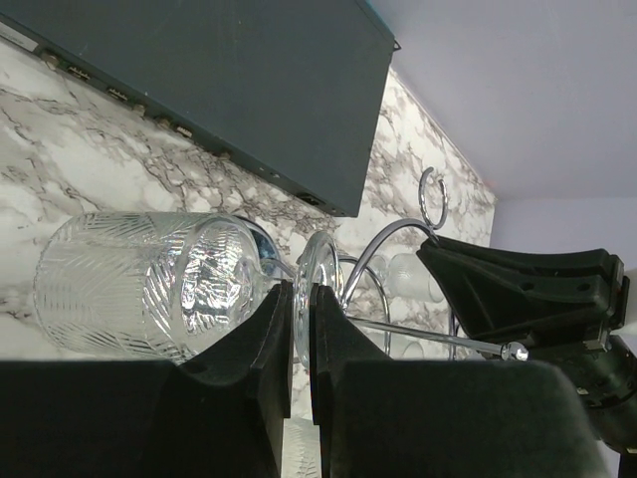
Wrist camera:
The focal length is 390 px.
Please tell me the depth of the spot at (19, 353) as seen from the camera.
The spot at (19, 353) sits about 29.8 cm away.
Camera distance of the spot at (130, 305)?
The camera is 14.4 cm from the spot at (130, 305).
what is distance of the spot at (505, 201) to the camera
Approximately 106.9 cm.
